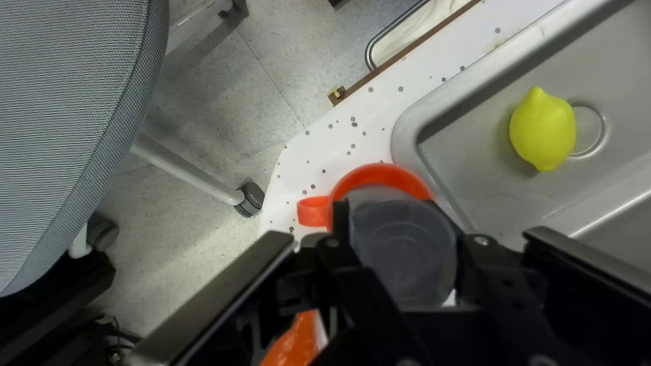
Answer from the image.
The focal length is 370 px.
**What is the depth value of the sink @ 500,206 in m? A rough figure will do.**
0.28

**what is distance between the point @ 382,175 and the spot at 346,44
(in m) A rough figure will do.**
0.62

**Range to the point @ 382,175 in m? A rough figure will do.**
0.19

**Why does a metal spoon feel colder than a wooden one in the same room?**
Metal conducts heat away from your hand faster than wood does, so it feels colder even at the same temperature.

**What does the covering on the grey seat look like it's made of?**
It looks like a woven fabric.

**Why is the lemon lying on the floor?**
It isn't; the lemon is in the sink.

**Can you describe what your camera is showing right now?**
I'm looking down past my dark gripper at a white speckled counter with a grey sink set into it, and a yellow lemon sits in the sink. A red-orange object with a handle is partly hidden behind my gripper. To the left there's a grey padded seat with wheeled legs on a pale tiled floor.

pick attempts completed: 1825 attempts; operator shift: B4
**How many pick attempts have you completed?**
1825 attempts.

